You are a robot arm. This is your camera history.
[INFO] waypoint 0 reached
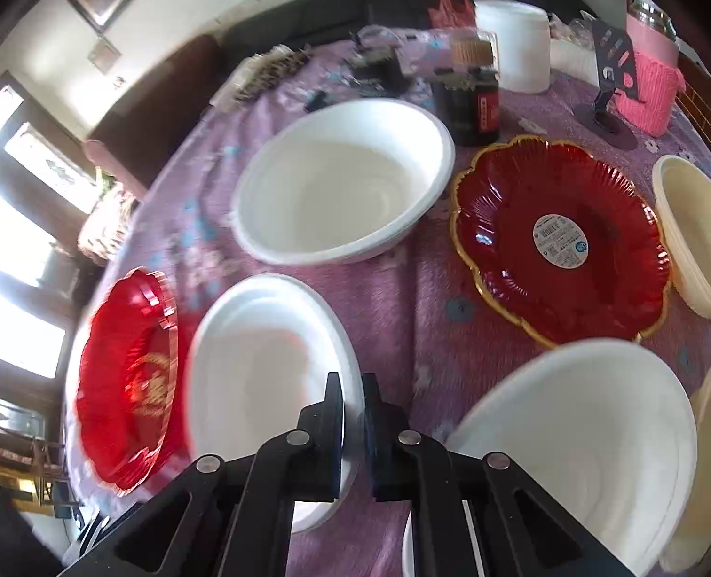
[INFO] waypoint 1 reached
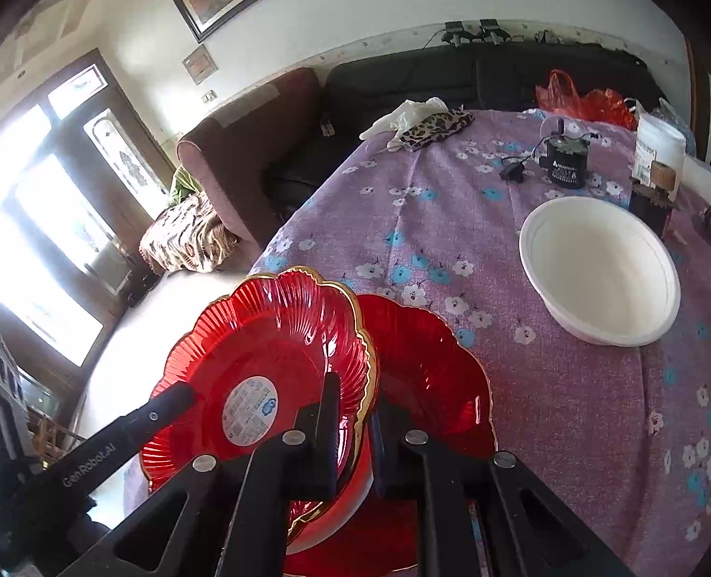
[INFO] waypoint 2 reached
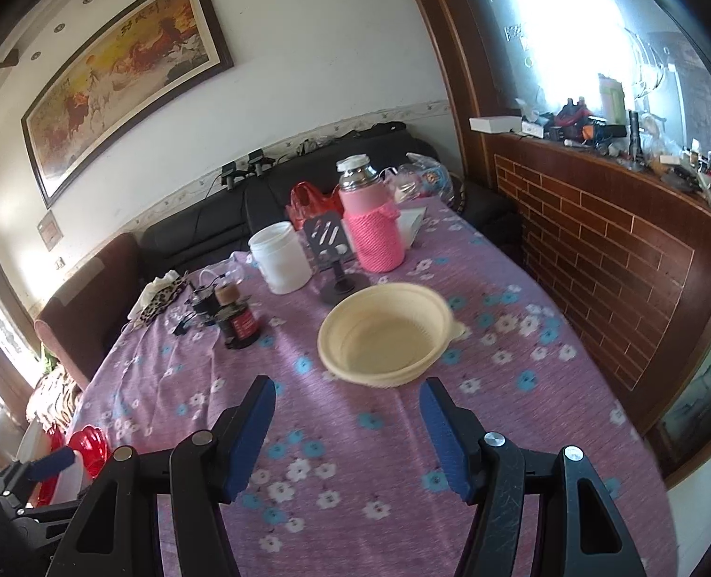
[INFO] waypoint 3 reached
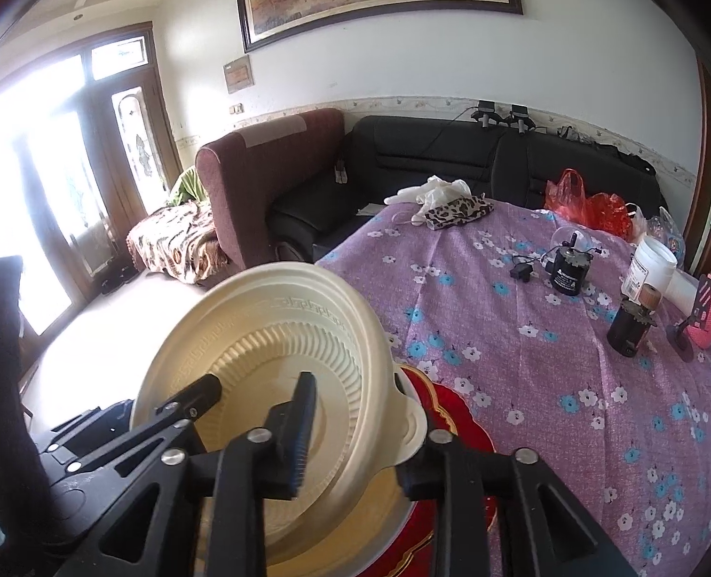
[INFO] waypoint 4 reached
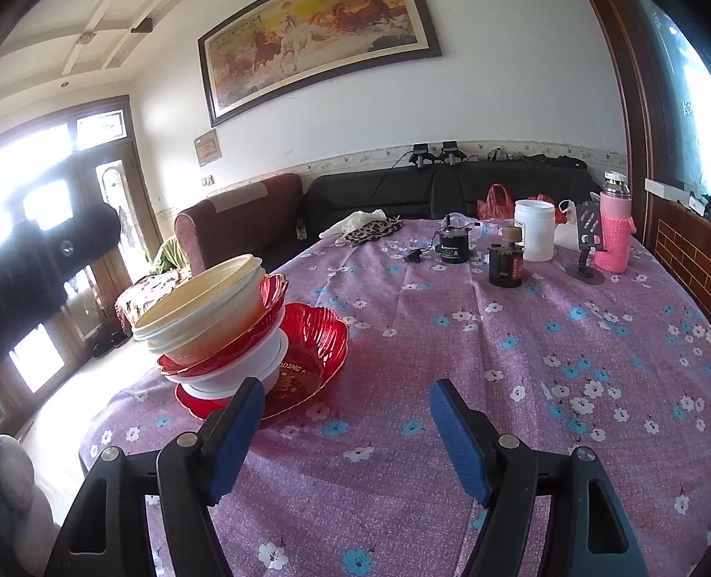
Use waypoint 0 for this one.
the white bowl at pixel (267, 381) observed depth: 6 inches.
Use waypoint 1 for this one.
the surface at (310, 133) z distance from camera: 56 inches.
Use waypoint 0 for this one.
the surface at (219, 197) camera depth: 11 inches.
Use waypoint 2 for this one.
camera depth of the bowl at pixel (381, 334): 14 inches.
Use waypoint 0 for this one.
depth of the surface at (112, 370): 9 inches.
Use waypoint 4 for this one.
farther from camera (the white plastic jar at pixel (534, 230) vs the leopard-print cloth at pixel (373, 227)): The leopard-print cloth.
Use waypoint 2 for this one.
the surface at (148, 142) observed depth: 52 inches.
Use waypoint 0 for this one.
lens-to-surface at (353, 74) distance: 10 inches.
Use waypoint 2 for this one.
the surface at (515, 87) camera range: 40 inches.
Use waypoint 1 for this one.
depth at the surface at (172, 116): 81 inches.
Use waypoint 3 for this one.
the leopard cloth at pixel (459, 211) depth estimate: 21 inches.
